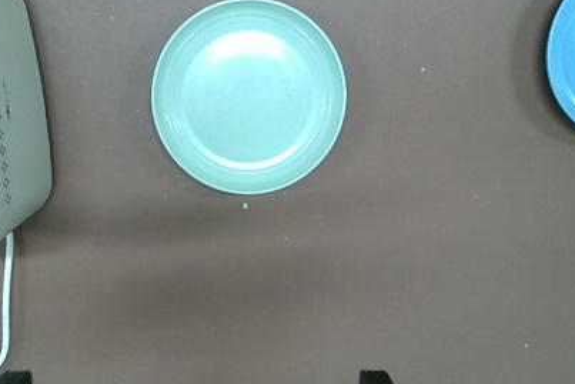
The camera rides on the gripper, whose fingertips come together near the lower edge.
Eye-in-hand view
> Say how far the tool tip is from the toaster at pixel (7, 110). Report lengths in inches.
14.1
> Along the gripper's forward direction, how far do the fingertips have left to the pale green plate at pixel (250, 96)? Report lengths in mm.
427
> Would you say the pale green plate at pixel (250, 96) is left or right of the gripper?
right
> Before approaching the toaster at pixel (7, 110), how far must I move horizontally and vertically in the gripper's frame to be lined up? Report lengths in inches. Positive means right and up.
-6.9, 3.5
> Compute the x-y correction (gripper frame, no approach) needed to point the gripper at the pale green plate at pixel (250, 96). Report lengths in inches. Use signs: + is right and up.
1.1, 4.2
